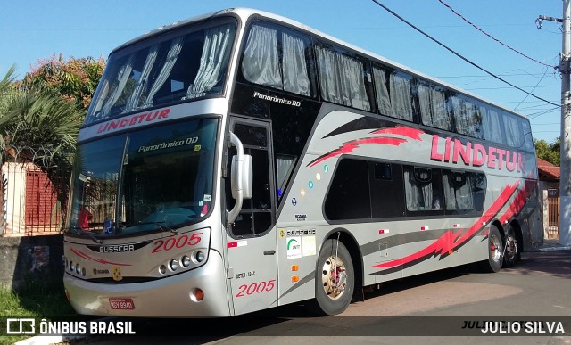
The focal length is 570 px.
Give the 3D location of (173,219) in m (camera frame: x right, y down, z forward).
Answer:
(-1.36, 0.58, 6.89)

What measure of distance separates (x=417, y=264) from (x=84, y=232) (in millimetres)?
6504

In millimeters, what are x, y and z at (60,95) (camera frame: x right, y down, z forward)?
(-4499, -1532, 11297)

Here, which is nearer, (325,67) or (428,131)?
(325,67)

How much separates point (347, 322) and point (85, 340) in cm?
380

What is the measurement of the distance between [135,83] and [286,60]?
2.27 m

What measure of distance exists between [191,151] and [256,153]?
966mm

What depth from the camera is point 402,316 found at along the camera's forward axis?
901 centimetres

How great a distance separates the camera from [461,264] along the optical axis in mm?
13234

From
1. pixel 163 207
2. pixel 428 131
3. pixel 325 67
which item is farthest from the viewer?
pixel 428 131

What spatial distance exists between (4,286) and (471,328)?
24.6 feet

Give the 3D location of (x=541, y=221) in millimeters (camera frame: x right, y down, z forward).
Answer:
(8140, 1563, 18016)

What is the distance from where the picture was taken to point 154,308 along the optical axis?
6.84 metres

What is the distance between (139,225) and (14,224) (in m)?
7.48

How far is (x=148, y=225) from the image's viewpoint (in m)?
6.97

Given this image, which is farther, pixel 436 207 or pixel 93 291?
pixel 436 207

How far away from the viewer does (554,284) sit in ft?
40.6

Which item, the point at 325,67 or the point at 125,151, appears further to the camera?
the point at 325,67

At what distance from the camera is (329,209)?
8.93m

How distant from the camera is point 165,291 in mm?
6699

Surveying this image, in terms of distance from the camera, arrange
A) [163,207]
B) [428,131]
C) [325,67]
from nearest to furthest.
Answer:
1. [163,207]
2. [325,67]
3. [428,131]

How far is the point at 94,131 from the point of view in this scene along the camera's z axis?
8.09 m

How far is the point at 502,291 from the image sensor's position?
37.6ft
